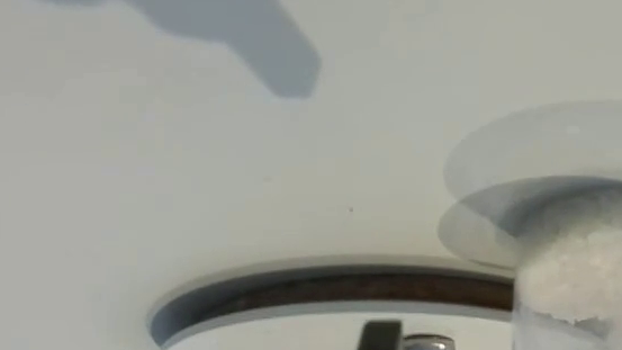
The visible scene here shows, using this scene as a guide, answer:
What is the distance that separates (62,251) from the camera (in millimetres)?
288

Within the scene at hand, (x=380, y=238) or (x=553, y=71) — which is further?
(x=380, y=238)

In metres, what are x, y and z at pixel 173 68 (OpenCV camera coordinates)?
(-0.029, -0.023, 0.194)

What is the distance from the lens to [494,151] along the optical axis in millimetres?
211

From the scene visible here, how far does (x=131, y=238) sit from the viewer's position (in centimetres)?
27.4

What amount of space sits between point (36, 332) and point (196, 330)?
0.093 metres

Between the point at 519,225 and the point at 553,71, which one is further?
the point at 519,225

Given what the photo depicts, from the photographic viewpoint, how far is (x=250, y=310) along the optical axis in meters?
0.298

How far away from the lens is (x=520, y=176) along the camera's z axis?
0.222 meters

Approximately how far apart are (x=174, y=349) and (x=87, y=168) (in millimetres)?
115

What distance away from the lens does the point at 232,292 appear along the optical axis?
31.0cm

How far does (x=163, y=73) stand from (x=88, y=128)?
0.033m

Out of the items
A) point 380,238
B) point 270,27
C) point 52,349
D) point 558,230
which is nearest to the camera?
point 270,27

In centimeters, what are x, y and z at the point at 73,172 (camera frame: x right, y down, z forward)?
(-6.2, 0.0, 23.9)

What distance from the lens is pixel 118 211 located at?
258 mm

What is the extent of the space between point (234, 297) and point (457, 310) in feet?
0.275

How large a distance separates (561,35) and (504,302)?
0.458ft

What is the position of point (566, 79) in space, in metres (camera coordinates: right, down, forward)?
(0.057, -0.022, 0.182)

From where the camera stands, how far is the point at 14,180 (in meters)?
0.246

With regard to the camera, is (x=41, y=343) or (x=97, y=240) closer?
(x=97, y=240)

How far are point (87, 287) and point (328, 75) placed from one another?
0.165 metres

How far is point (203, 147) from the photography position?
22.2 cm

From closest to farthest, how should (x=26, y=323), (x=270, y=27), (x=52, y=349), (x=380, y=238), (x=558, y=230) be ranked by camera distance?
(x=270, y=27)
(x=558, y=230)
(x=380, y=238)
(x=26, y=323)
(x=52, y=349)
